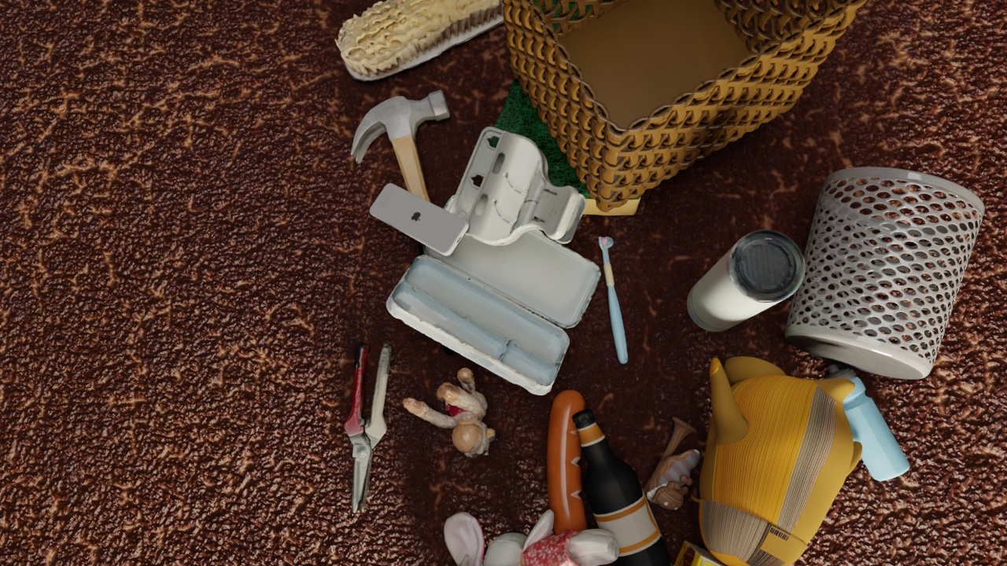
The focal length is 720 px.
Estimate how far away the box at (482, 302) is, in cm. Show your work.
Endpoints: (370, 212), (579, 320)
Actual size ≈ 27.0 cm
Apparent size = sqrt((579 - 370)^2 + (320 - 212)^2) = 235 px
Depth = focal length * actual size / apparent size = 720 * 27.0 / 235 = 82.7 cm
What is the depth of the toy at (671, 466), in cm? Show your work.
Endpoints: (691, 425), (659, 505)
Actual size ≈ 9.5 cm
Apparent size = sqrt((691 - 659)^2 + (505 - 425)^2) = 86 px
Depth = focal length * actual size / apparent size = 720 * 9.5 / 86 = 79.5 cm
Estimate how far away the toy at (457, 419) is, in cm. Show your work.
Endpoints: (439, 385), (477, 456)
Actual size ≈ 9.1 cm
Apparent size = sqrt((477 - 439)^2 + (456 - 385)^2) = 81 px
Depth = focal length * actual size / apparent size = 720 * 9.1 / 81 = 80.9 cm
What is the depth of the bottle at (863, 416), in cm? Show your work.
Endpoints: (831, 365), (895, 477)
Actual size ≈ 14.2 cm
Apparent size = sqrt((895 - 831)^2 + (477 - 365)^2) = 129 px
Depth = focal length * actual size / apparent size = 720 * 14.2 / 129 = 79.3 cm
